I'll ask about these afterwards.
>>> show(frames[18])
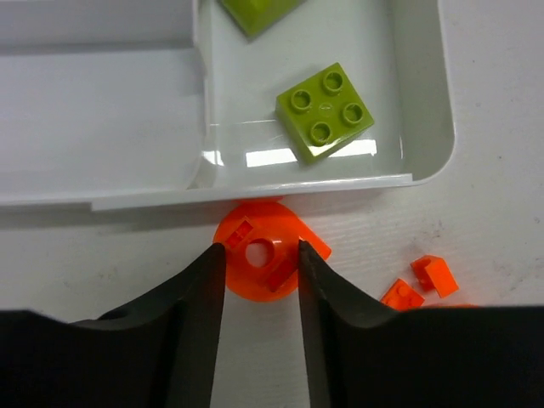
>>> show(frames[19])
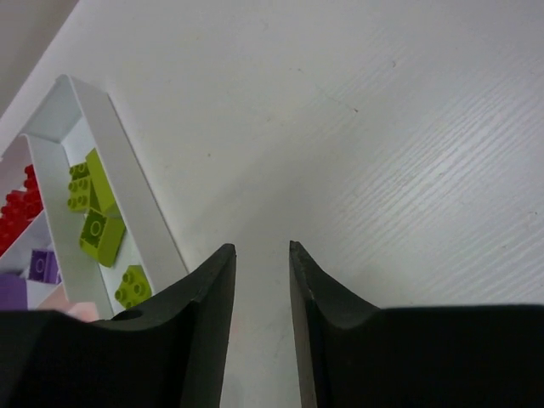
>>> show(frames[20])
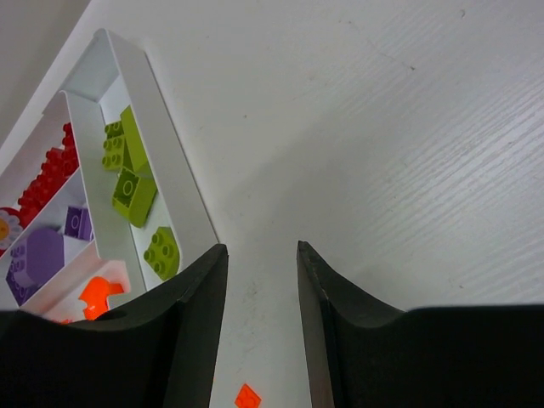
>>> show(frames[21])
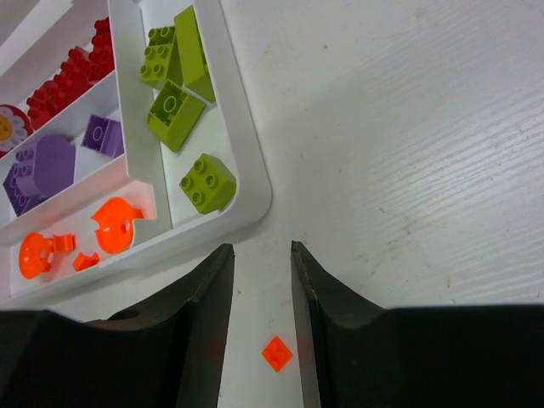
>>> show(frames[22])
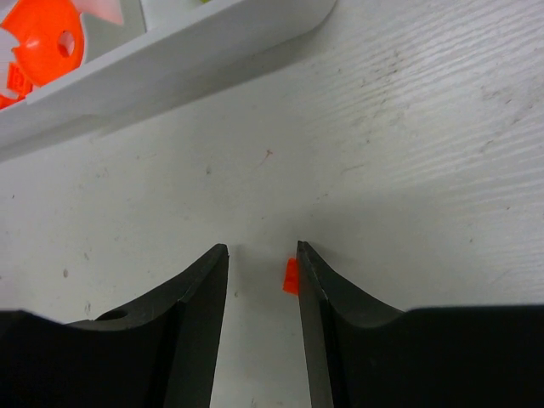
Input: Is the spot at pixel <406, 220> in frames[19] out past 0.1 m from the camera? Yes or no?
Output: Yes
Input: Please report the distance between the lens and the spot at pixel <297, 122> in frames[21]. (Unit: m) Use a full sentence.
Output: Relative to the camera, the spot at pixel <297, 122> in frames[21] sits at a depth of 0.232 m.
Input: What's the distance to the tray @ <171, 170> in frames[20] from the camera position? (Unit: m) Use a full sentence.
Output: The tray @ <171, 170> in frames[20] has a depth from the camera of 0.266 m.
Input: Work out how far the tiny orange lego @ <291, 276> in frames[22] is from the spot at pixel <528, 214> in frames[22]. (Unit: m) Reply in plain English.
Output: Straight-line distance, the tiny orange lego @ <291, 276> in frames[22] to the spot at pixel <528, 214> in frames[22]: 0.096 m.
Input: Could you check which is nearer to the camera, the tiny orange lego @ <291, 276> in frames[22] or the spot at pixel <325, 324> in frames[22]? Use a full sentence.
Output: Weighing the tiny orange lego @ <291, 276> in frames[22] against the spot at pixel <325, 324> in frames[22] for camera distance, the nearer is the spot at pixel <325, 324> in frames[22].
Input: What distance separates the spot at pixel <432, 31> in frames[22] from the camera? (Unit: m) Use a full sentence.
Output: The z-distance from the camera to the spot at pixel <432, 31> in frames[22] is 0.123 m.
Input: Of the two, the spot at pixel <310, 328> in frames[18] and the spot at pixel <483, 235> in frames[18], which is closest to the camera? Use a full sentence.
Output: Of the spot at pixel <310, 328> in frames[18] and the spot at pixel <483, 235> in frames[18], the camera is closer to the spot at pixel <310, 328> in frames[18].
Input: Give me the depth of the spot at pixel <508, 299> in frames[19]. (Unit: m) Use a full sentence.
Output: The spot at pixel <508, 299> in frames[19] is at a depth of 0.172 m.
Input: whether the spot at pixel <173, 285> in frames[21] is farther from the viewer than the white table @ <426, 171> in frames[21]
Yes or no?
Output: No
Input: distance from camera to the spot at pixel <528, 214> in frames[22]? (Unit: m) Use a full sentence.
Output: As far as I can tell, the spot at pixel <528, 214> in frames[22] is 0.121 m from the camera.
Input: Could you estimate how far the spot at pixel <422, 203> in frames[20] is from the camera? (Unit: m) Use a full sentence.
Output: The camera sees the spot at pixel <422, 203> in frames[20] at a depth of 0.187 m.
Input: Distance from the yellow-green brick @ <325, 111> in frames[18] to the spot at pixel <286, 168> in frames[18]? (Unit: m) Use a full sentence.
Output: Measured in 3D, the distance from the spot at pixel <286, 168> in frames[18] to the yellow-green brick @ <325, 111> in frames[18] is 0.033 m.
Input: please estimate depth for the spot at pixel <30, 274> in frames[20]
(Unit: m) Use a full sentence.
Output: Looking through the camera, the spot at pixel <30, 274> in frames[20] is about 0.349 m away.
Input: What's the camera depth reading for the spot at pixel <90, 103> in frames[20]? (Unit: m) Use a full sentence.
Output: The spot at pixel <90, 103> in frames[20] is at a depth of 0.369 m.
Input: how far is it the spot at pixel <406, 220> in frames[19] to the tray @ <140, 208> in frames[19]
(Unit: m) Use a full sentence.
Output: A straight line from the spot at pixel <406, 220> in frames[19] to the tray @ <140, 208> in frames[19] would be 0.203 m long.
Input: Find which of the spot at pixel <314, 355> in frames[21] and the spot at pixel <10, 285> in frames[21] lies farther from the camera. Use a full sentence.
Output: Looking at the spot at pixel <314, 355> in frames[21] and the spot at pixel <10, 285> in frames[21], the one further back is the spot at pixel <10, 285> in frames[21].
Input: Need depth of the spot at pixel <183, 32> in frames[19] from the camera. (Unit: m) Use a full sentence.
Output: The image puts the spot at pixel <183, 32> in frames[19] at a depth of 0.321 m.
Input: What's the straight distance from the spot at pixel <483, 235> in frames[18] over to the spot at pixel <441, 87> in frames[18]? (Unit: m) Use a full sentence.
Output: The direct distance between the spot at pixel <483, 235> in frames[18] and the spot at pixel <441, 87> in frames[18] works out to 0.084 m.
